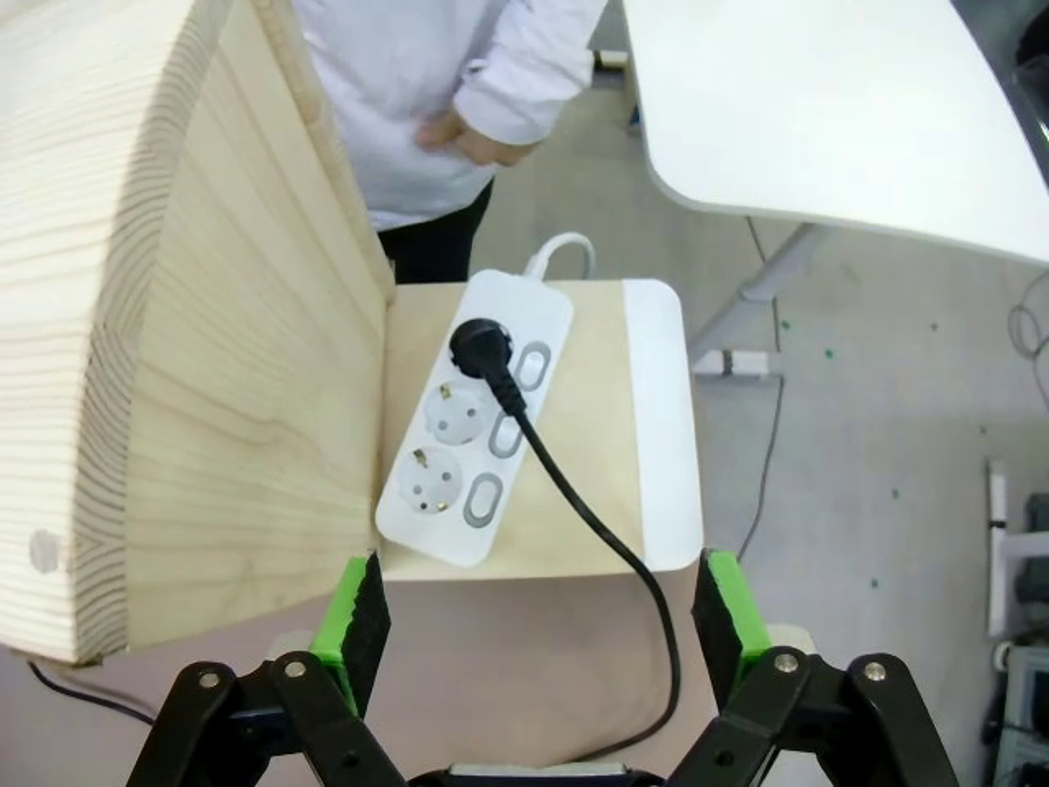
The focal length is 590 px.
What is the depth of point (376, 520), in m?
0.332
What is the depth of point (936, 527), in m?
1.335
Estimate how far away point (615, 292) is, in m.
0.408
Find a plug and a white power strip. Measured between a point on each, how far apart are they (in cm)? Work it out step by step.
Plug: pixel (482, 345), depth ~ 32.6 cm
White power strip: pixel (449, 484), depth ~ 33.8 cm
Offset in the image plane ~ 8.1 cm
Depth offset = 33.8 - 32.6 = 1.2 cm
Straight-line distance = sqrt(offset in the image plane**2 + depth offset**2) = sqrt(8.1**2 + 1.2**2) = 8.2 cm
